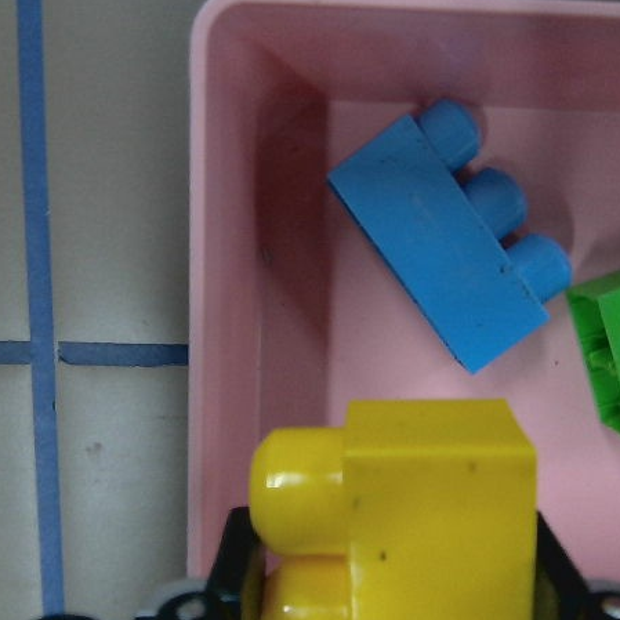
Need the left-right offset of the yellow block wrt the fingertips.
5 millimetres to the right

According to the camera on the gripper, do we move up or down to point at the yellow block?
Up

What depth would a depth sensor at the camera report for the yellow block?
123 millimetres

